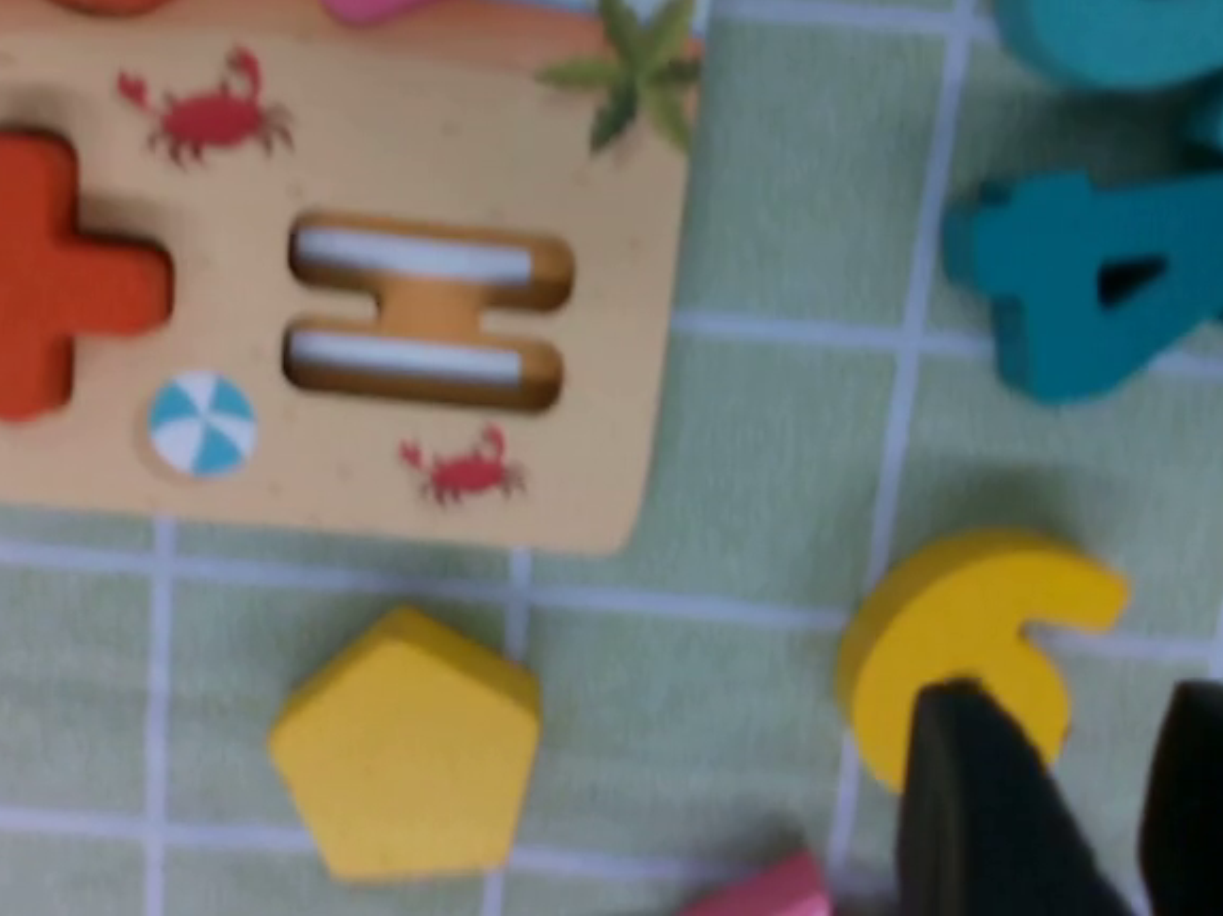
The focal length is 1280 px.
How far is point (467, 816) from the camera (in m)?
0.168
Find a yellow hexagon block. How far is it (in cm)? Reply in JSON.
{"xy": [405, 746], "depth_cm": 16.5}
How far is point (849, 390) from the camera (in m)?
0.166
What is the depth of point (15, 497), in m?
0.162
